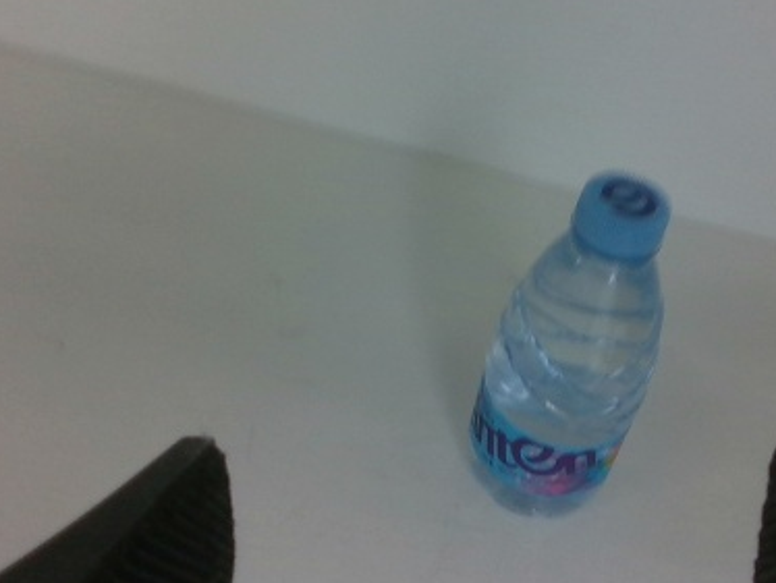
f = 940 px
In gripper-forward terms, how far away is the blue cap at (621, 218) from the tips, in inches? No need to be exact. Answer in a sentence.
The forward distance from the fingertips along the gripper's axis to the blue cap at (621, 218) is 7 inches.
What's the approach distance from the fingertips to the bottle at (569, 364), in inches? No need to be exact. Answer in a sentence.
For the fingertips to be even with the bottle at (569, 364), the arm must advance 8 inches.
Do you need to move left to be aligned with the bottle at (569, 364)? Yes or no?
no
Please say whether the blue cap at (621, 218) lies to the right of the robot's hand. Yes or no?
yes
